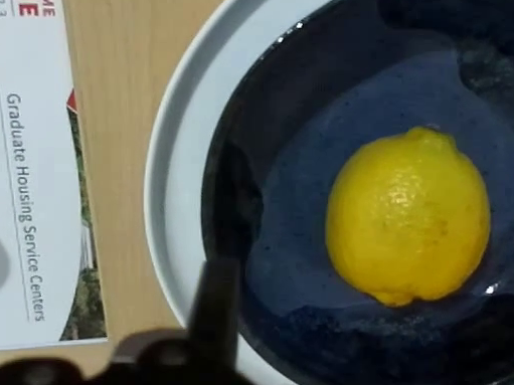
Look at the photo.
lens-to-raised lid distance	not visible
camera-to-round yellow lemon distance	29.4 centimetres
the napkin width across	no napkin visible
